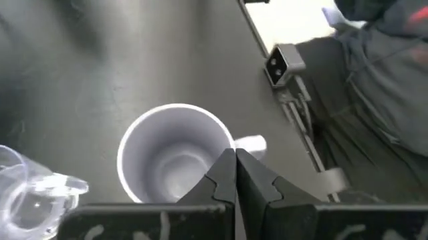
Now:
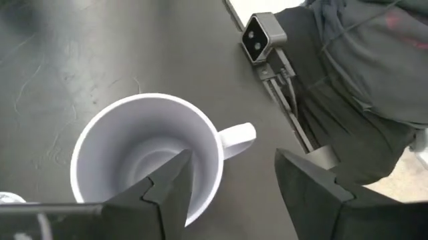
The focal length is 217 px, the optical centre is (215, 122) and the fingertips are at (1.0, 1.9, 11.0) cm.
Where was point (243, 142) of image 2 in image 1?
[255, 151]
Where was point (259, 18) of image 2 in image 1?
[281, 48]
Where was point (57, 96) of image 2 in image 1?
[105, 102]
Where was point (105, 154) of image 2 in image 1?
[141, 151]
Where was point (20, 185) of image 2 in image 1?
[74, 172]
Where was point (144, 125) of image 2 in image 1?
[173, 130]
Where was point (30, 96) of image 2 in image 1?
[85, 101]
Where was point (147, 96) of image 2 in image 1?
[180, 106]
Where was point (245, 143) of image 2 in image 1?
[256, 153]
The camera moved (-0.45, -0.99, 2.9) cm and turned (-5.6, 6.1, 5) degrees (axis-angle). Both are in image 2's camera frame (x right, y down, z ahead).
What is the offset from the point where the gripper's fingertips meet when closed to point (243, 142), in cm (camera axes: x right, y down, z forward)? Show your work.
In image 1: (255, 151)
Lens distortion: small
With the camera's turn undone = (255, 151) rotated by (5.6, -6.1, -5) degrees = (233, 127)
Parallax in y = 127 - 142 = -15 px
Pixels from centre = 127 - 122 = 5 px
Depth = (focal length * move down - pixels from centre * move ahead) / parallax = (217 * (-0.99) - 5 * 2.9) / (-15) = (-214.83 - 14.5) / (-15) = -229.33 / (-15) = 15.3 cm
Right of the camera = (x - centre x) * depth / focal length = (243 - 215) * 15.3 / 217 = 2.0 cm
Down from the camera = (y - centre y) * depth / focal length = (142 - 122) * 15.3 / 217 = 1.4 cm
Offset = (right, down, depth) - fingertips = (2.0, 1.4, 15.3) - (1.0, 1.9, 11.0) = (1.0, -0.5, 4.3) cm
Would closing now pinch that exact spot? no
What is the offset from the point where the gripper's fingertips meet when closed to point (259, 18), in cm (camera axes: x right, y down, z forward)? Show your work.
In image 1: (281, 48)
Lens distortion: small
With the camera's turn undone = (281, 48) rotated by (5.6, -6.1, -5) degrees = (251, 21)
Parallax in x = 251 - 259 = -8 px, too small to triangulate
Estimated depth: about 24.3 cm
Right of the camera = (x - centre x) * depth / focal length = (259 - 215) * 24.3 / 217 = 4.9 cm
Down from the camera = (y - centre y) * depth / focal length = (18 - 122) * 24.3 / 217 = -11.6 cm
Offset = (right, down, depth) - fingertips = (4.9, -11.6, 24.3) - (1.0, 1.9, 11.0) = (3.9, -13.5, 13.3) cm
Would closing now pinch that exact spot? no
